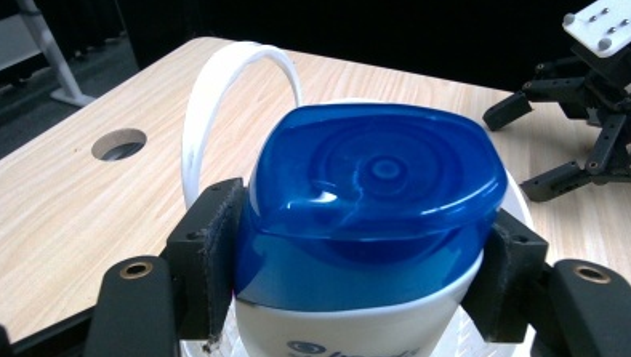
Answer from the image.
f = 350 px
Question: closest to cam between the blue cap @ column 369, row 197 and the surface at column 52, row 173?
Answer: the blue cap @ column 369, row 197

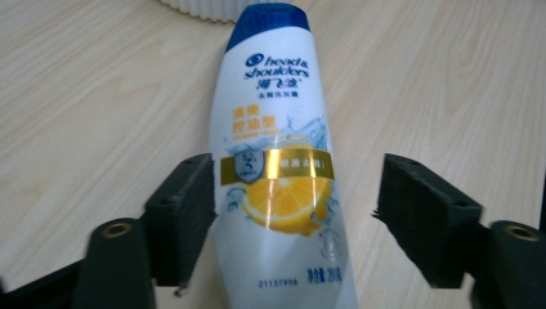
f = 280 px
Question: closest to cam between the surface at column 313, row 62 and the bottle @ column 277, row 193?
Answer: the bottle @ column 277, row 193

